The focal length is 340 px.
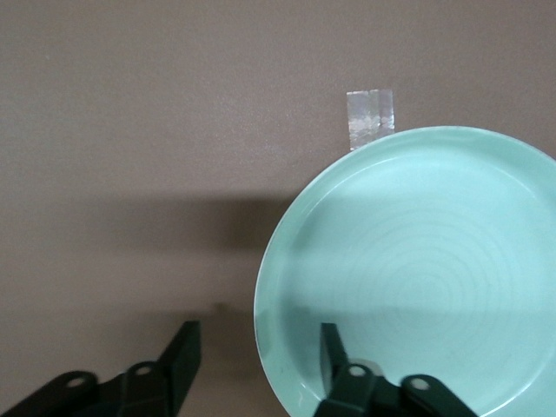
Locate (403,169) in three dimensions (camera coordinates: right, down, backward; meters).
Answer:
(0.063, -0.022, -0.173)

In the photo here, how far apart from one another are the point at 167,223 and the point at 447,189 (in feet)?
0.48

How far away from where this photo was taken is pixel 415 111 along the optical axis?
6.74 inches

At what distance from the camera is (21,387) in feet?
0.61

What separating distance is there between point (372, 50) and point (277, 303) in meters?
0.14

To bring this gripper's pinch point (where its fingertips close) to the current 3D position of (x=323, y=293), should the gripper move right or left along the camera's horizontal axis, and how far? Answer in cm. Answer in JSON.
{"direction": "right", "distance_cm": 3.3}

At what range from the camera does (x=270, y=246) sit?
17.2cm

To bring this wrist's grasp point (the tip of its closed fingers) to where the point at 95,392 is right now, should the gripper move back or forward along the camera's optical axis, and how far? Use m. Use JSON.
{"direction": "back", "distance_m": 0.058}

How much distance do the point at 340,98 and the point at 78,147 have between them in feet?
0.45

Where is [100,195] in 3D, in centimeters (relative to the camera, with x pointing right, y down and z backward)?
(-9.4, -0.9, -17.4)

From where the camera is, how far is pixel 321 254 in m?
0.18

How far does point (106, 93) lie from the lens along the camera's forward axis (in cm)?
16.8

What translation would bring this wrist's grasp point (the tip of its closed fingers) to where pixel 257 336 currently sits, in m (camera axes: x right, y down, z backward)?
(-0.002, 0.002, -0.010)

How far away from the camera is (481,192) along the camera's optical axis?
0.573ft

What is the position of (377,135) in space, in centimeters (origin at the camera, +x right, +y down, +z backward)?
(5.0, -3.9, -17.2)

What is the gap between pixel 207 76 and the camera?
167mm

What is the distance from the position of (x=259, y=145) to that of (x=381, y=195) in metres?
0.07

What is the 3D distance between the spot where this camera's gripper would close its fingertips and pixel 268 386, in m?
0.04

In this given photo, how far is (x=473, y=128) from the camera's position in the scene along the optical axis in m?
0.16

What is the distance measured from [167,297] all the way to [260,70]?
12.8 centimetres

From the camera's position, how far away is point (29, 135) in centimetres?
17.0

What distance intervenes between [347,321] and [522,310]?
0.10m
